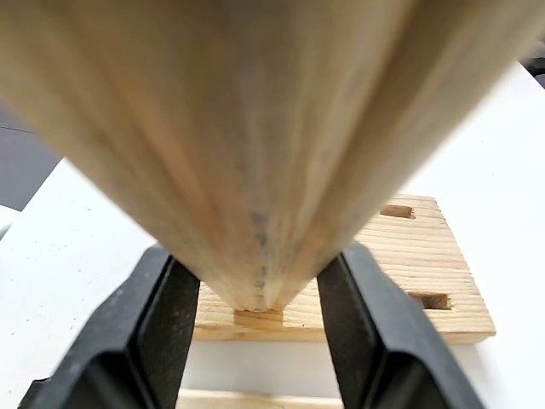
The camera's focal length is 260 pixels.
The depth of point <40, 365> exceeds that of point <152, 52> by 12.3 centimeters.
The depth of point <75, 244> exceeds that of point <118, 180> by 15.4 centimeters.
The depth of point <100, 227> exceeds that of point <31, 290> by 2.9 centimeters.
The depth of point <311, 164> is 4.1 centimeters.
